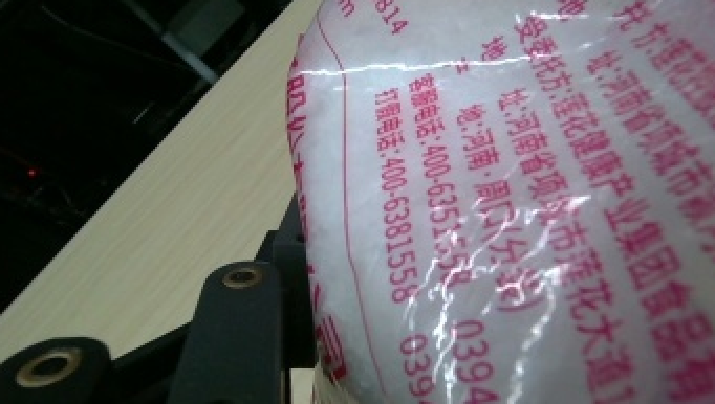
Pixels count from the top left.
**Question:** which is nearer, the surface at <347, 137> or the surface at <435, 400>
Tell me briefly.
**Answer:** Going with the surface at <435, 400>.

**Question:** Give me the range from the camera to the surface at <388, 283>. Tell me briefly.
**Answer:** 7.0 cm or so.

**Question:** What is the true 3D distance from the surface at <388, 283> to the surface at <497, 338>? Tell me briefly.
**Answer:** Best guess: 1.9 cm.

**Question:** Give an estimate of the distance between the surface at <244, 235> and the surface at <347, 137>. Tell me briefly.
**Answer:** The distance is about 24.5 cm.

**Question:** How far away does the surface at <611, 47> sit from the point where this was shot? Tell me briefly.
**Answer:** Looks like 6.9 cm.

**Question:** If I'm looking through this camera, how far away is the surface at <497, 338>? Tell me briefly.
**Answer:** 5.9 cm or so.

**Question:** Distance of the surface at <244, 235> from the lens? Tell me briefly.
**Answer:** It's about 31.7 cm away.

